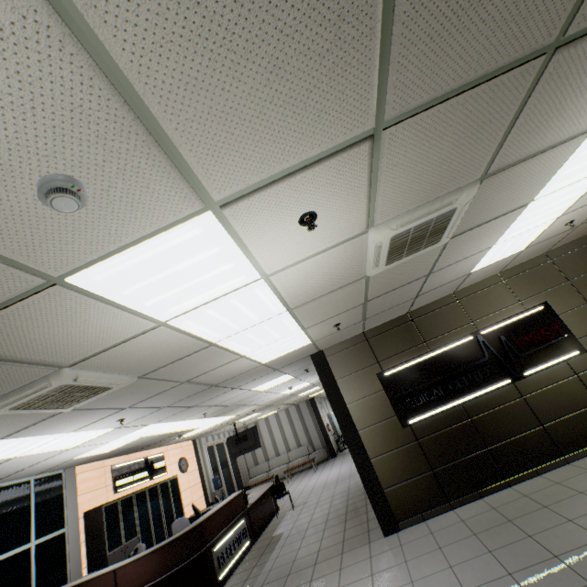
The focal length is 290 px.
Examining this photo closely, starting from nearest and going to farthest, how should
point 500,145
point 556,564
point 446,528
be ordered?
point 500,145, point 556,564, point 446,528

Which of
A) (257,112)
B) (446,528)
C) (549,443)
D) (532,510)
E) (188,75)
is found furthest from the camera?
(549,443)

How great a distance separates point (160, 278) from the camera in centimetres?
202

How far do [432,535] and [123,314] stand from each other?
5.28m

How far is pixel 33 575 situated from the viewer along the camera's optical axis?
585 cm

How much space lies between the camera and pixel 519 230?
4082mm

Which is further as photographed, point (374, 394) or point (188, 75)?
point (374, 394)

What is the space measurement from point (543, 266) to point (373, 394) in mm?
4288

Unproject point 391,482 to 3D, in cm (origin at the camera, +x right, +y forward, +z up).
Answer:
(173, 519, -335)

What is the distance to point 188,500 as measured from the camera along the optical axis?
11.0 meters

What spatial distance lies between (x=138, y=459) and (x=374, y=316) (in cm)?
920

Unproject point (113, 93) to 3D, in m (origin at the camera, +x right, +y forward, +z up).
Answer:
(-0.62, 1.02, 0.69)

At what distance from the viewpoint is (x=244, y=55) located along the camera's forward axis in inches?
41.9

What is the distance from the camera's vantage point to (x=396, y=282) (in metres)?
4.05

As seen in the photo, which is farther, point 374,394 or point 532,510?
point 374,394

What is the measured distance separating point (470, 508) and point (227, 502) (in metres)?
5.11

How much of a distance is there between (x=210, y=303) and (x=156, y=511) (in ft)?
30.8

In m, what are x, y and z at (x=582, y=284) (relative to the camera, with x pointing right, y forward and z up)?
(5.57, 5.65, 0.17)

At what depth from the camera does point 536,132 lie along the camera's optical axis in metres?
2.16

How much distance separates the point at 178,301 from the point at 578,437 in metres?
6.62

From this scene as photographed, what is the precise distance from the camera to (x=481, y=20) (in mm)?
1277

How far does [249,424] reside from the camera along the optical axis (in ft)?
56.6
